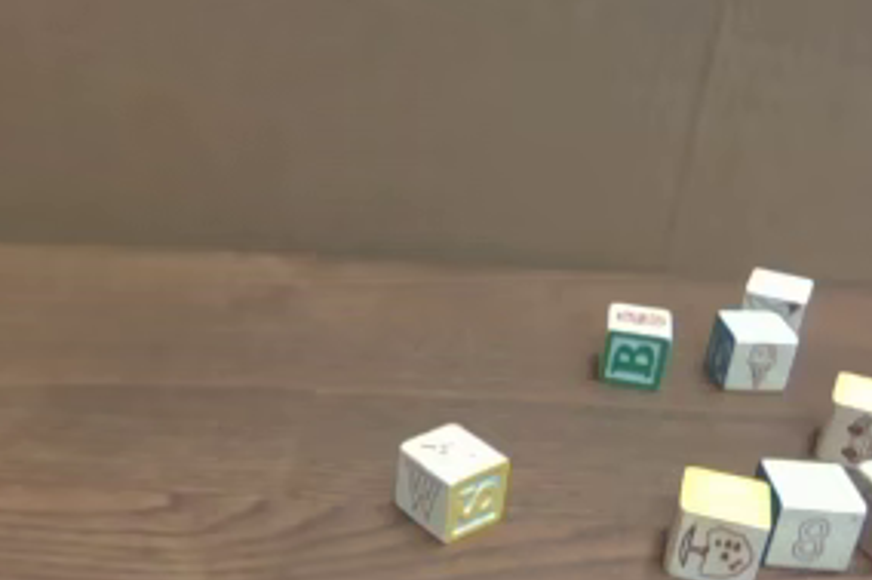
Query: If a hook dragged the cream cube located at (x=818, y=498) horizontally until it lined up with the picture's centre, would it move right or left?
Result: left
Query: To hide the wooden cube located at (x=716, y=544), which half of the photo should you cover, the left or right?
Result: right
